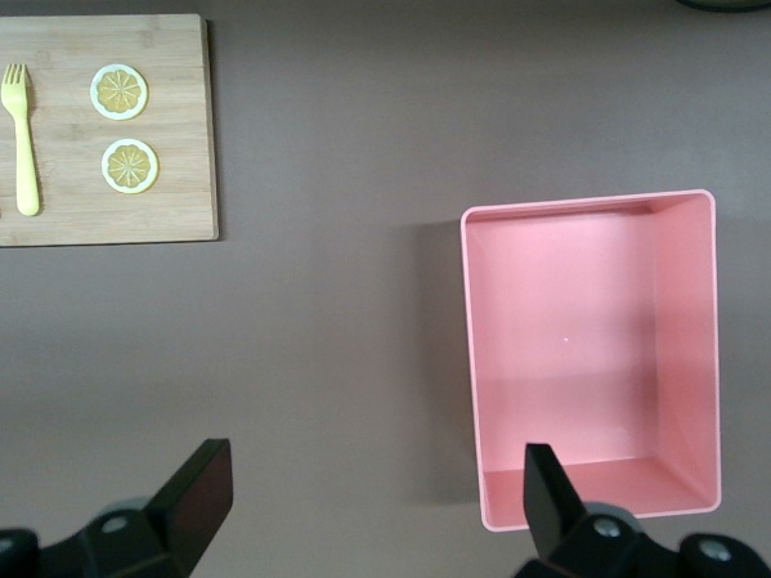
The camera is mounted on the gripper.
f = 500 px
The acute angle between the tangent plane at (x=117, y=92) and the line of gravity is 89°.
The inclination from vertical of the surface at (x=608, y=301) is 90°.
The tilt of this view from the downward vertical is 7°.
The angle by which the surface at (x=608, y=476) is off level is 86°.
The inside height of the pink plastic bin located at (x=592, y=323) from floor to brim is 9.6 centimeters.
